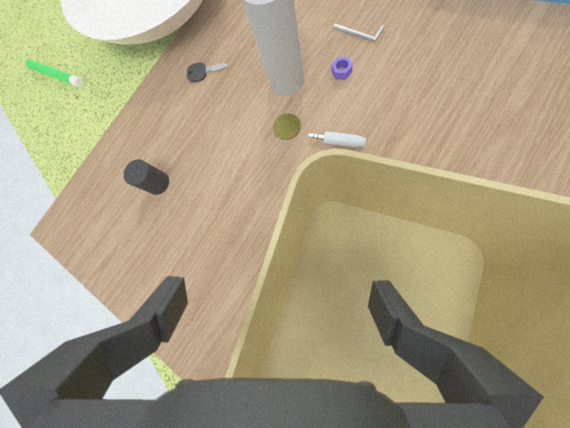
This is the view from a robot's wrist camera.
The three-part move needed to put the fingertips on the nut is 6 centimeters right, 11 centimeters up and 17 centimeters forward.
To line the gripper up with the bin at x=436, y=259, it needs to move 11 centimeters right.
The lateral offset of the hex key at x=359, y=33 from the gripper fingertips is 7 centimeters right.
